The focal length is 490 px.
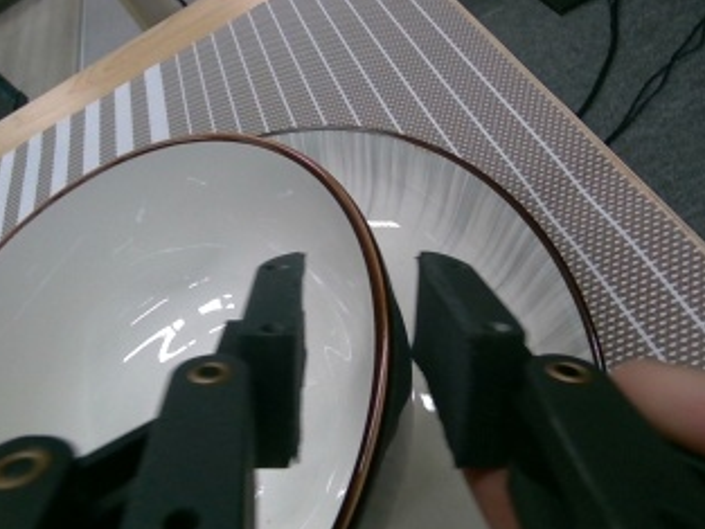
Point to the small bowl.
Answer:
[125, 343]

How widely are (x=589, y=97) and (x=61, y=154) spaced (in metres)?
1.00

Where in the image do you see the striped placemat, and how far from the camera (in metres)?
[318,64], 0.242 metres

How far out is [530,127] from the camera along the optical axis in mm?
180

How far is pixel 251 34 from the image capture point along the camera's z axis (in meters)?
0.28

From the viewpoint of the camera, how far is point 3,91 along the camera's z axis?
64.68 inches

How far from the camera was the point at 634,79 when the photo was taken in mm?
988

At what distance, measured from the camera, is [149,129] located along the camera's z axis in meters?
0.26

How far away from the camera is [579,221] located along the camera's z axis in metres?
0.16

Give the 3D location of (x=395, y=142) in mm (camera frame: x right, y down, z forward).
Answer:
(13, -38, 154)

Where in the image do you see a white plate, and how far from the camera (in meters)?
(507,246), 0.131 meters

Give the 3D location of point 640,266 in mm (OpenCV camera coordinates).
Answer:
(81, 1, 143)

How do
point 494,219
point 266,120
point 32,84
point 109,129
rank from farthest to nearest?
point 32,84 > point 109,129 > point 266,120 > point 494,219

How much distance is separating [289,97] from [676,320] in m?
0.18

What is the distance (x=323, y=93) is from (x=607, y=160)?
0.411ft

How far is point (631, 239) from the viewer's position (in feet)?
0.49

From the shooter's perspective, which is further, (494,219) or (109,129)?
(109,129)

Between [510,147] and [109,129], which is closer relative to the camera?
[510,147]

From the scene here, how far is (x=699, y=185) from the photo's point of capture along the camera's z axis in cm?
84.4

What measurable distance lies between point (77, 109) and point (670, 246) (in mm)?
326
